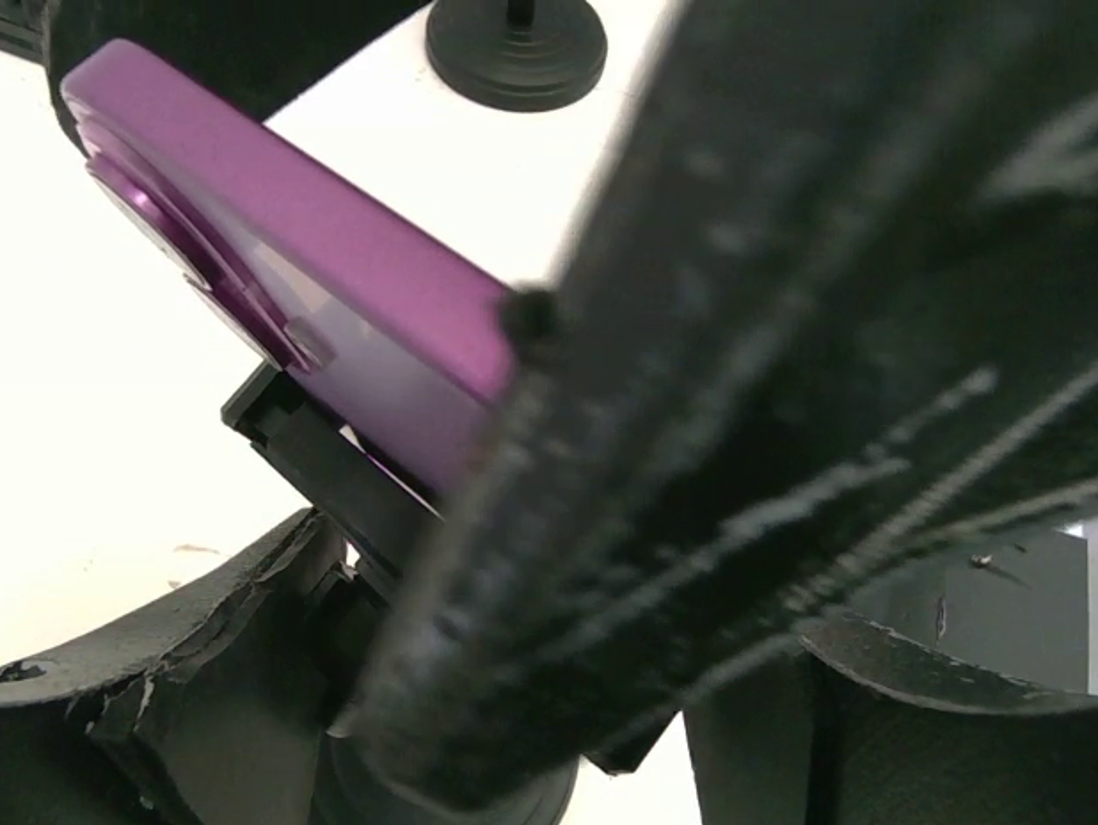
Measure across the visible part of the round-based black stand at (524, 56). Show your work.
True size ≈ 10.5 cm
Opposite edges: (429, 56), (604, 56)
Apparent size = 604 - 429 = 175 px
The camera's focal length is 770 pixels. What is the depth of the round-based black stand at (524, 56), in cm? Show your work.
Depth = focal length · true size / apparent size = 770 · 10.5 / 175 = 46.2 cm
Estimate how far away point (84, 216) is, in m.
0.389
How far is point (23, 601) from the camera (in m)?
0.306
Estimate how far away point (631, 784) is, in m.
0.301
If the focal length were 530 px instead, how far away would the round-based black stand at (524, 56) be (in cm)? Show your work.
Depth = focal length · true size / apparent size = 530 · 10.5 / 175 = 31.8 cm
